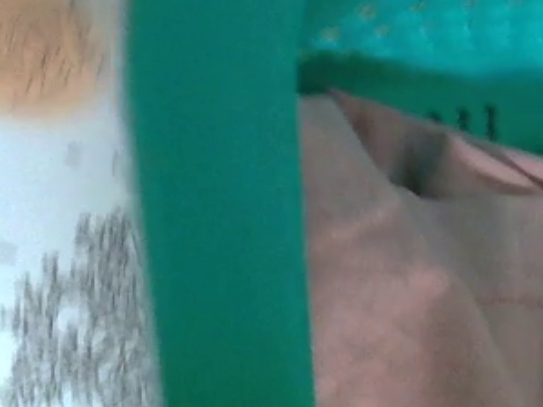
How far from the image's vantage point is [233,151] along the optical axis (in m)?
0.055

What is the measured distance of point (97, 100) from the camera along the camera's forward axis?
0.498 feet

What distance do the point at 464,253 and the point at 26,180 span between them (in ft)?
0.334

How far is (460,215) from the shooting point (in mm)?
172

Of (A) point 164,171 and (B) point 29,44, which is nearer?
(A) point 164,171

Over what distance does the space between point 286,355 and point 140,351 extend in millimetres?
115

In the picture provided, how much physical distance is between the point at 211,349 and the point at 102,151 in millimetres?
106

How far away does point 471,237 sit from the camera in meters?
0.171

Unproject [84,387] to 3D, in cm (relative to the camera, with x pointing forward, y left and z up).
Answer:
(16.1, 4.3, -4.2)

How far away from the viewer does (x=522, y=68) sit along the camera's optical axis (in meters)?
0.178

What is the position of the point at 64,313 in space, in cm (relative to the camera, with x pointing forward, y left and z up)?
(15.7, 4.6, -2.4)

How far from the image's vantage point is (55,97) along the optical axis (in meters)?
0.148

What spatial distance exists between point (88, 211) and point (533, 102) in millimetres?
115

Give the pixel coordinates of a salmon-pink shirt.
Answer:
(493, 313)

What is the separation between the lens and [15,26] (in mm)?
143

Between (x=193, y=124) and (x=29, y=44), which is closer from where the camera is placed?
(x=193, y=124)

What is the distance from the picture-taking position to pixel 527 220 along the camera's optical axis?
17.5 centimetres
